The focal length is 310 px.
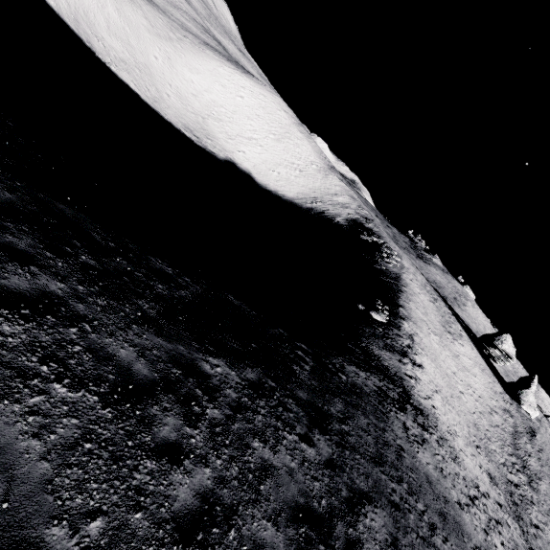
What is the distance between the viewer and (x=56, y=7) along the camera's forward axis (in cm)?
4396

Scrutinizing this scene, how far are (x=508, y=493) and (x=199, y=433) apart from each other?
4440 cm

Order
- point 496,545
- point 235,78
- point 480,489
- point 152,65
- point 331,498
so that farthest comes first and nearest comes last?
point 235,78, point 152,65, point 480,489, point 496,545, point 331,498

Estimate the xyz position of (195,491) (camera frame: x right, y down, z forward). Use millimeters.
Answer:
(-1240, 3400, 4982)

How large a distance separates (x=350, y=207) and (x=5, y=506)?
74.8 meters

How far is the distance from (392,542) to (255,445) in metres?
5.87

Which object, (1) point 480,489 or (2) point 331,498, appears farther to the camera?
(1) point 480,489

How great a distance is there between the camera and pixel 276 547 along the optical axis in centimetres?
559

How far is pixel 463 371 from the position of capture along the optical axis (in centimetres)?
5125

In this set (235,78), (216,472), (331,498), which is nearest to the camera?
(216,472)

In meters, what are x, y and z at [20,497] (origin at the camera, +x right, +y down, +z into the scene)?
(-2.58, 2.25, 3.24)

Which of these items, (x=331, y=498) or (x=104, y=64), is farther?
(x=104, y=64)

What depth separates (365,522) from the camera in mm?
8540

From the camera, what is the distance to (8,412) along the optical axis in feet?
11.9

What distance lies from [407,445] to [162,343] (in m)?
15.6

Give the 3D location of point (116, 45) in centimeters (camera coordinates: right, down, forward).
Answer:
(-2844, -4136, 5427)

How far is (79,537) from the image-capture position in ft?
11.2

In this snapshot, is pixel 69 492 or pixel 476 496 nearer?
pixel 69 492

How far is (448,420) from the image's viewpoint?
29809mm

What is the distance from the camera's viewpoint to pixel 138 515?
13.3ft

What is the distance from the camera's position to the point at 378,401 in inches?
688

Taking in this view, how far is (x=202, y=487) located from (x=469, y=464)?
2985 centimetres

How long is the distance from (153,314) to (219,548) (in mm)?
4456
